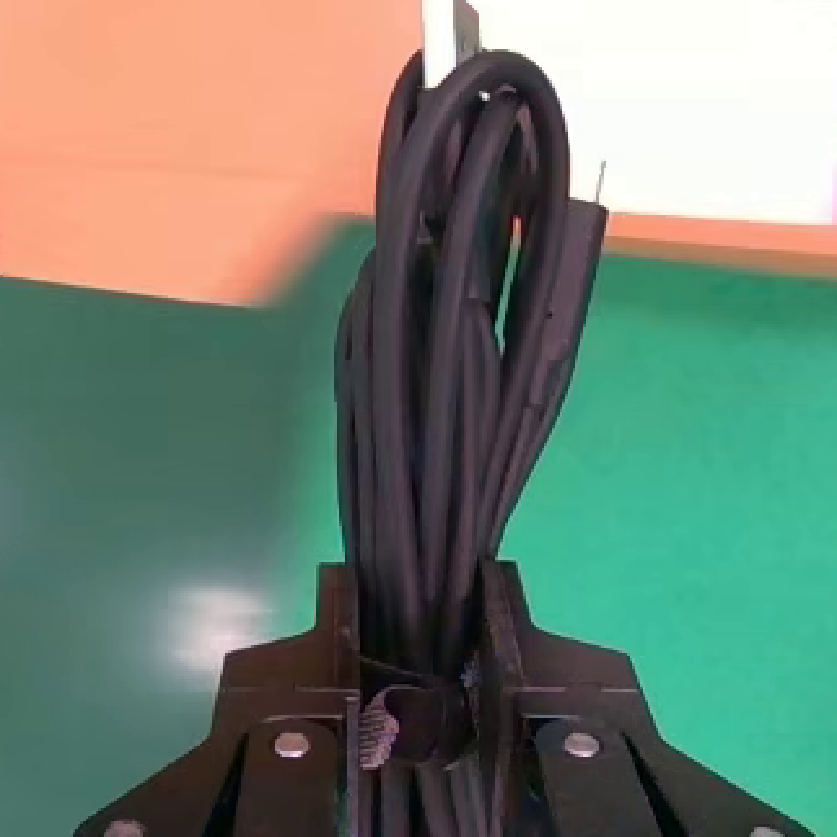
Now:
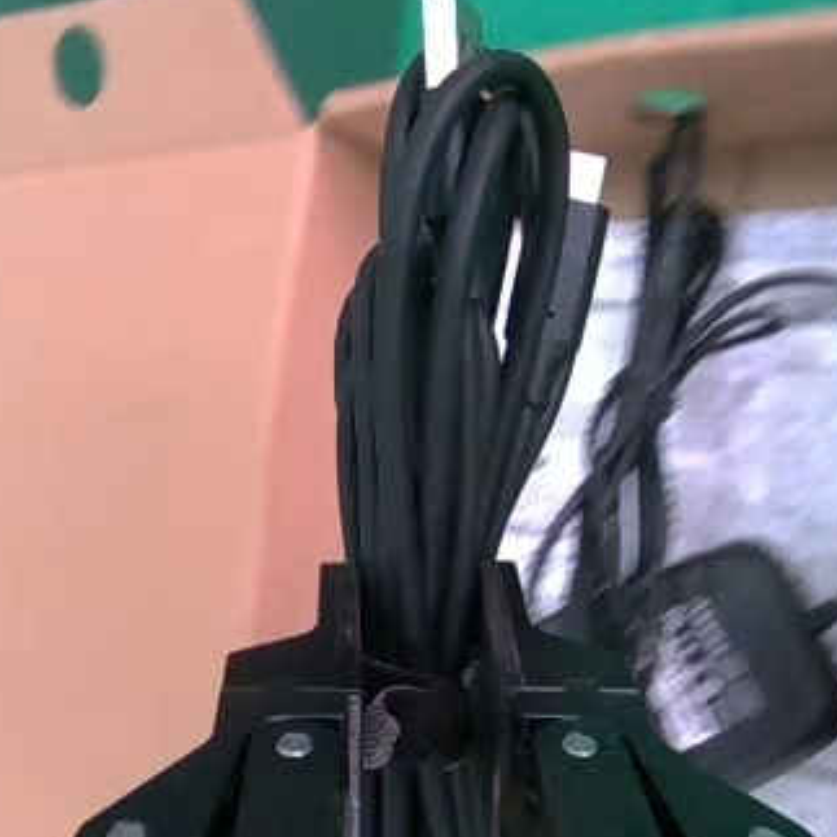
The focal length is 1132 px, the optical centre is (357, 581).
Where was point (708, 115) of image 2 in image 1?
out of view
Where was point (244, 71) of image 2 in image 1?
out of view
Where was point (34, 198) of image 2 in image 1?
out of view
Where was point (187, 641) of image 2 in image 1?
out of view
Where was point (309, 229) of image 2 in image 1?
out of view
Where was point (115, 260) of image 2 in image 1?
out of view
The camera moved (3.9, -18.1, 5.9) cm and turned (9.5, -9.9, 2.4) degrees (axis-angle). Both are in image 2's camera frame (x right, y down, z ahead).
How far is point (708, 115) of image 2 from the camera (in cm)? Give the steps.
Match in image 1: out of view, so can't triangulate
Depth ≈ 24.3 cm
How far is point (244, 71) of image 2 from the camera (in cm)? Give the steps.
Match in image 1: out of view, so can't triangulate
Depth ≈ 30.7 cm
